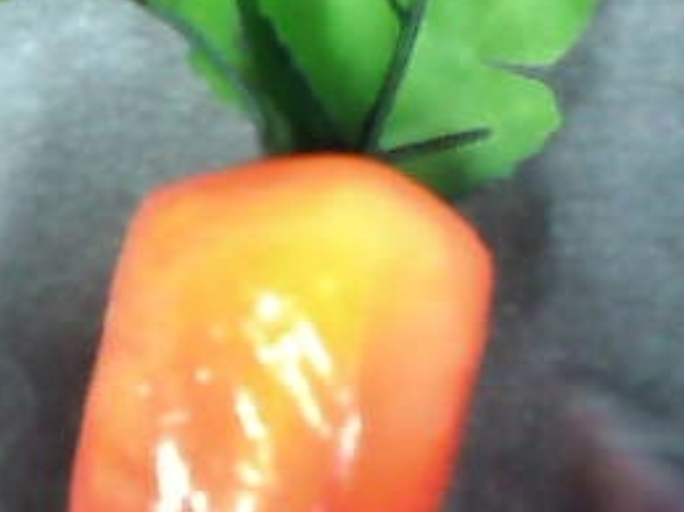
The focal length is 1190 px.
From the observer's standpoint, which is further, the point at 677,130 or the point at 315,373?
the point at 677,130

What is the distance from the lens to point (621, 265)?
5.82 inches

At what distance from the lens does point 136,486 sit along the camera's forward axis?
0.355ft

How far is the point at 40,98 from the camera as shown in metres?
0.15

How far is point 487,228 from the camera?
0.486 feet

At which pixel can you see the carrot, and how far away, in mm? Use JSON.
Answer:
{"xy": [260, 436], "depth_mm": 106}

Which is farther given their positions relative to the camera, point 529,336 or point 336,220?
point 529,336

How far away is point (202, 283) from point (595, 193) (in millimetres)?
61

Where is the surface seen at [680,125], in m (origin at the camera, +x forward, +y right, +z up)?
(0.151, 0.041, 0.016)

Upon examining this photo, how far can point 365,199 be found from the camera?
109 mm

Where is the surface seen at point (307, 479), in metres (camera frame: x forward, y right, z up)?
(0.106, -0.003, -0.020)

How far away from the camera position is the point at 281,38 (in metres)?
0.12

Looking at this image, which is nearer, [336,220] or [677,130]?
[336,220]

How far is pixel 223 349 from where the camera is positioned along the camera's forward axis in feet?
0.35

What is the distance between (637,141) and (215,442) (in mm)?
72

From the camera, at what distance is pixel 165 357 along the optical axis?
4.28 inches
